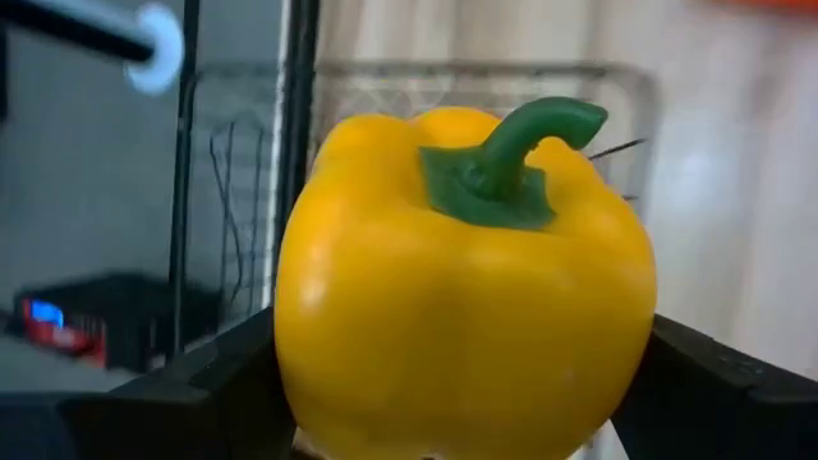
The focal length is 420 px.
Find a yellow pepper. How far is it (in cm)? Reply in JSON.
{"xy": [467, 286], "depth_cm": 6.6}
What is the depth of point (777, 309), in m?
0.28
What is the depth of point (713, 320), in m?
0.29
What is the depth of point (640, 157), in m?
0.29
